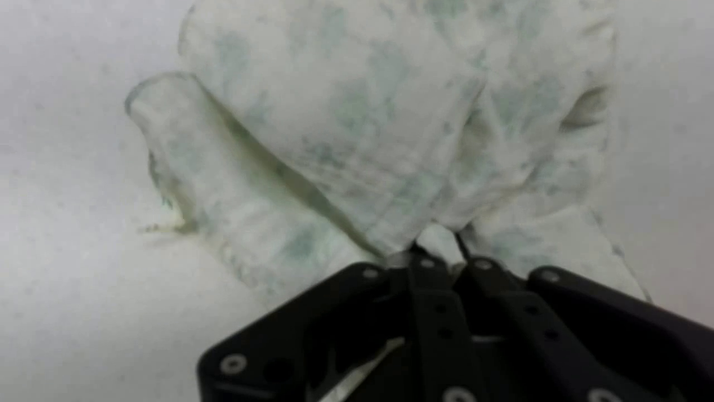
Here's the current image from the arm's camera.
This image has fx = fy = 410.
Between the spot at pixel (81, 63) and the spot at pixel (190, 290), the more distant from the lens is the spot at pixel (190, 290).
The spot at pixel (632, 144) has a depth from the camera of 15.7 cm.
In the real scene, the spot at pixel (545, 21) and the spot at pixel (81, 63) are separated by 16.7 cm, point to point.
The depth of the spot at pixel (138, 333) is 20.0 cm.
